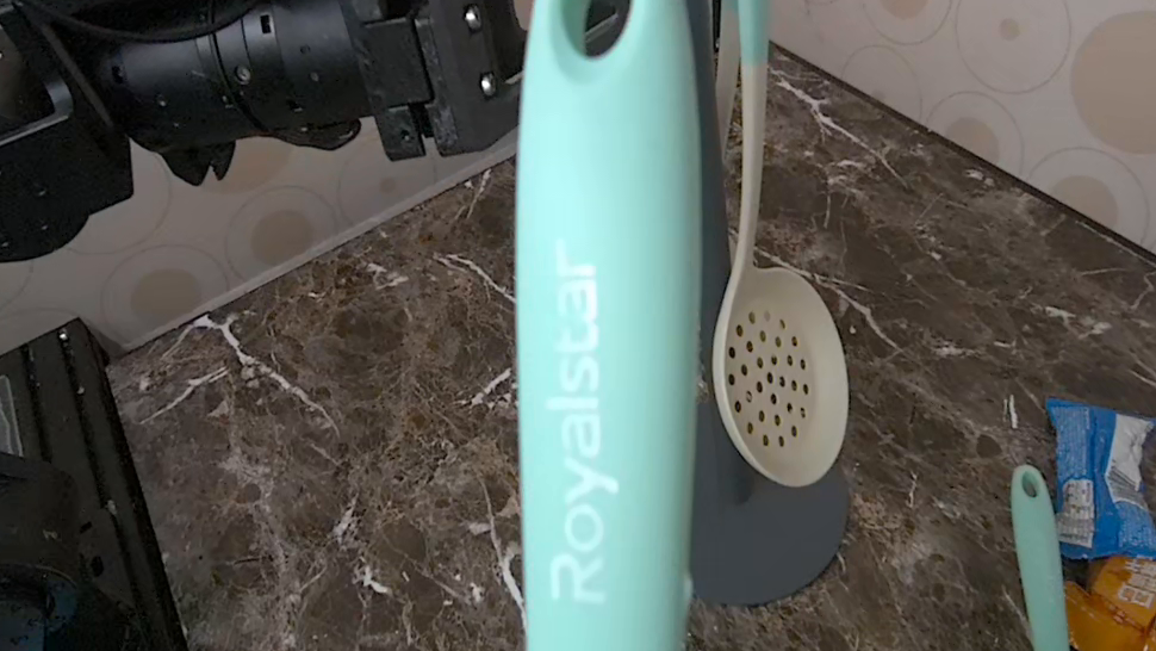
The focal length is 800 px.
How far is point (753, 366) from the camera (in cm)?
39.7
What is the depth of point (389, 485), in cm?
55.1
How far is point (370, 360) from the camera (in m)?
0.63
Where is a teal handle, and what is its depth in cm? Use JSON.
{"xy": [606, 181], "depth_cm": 8.1}
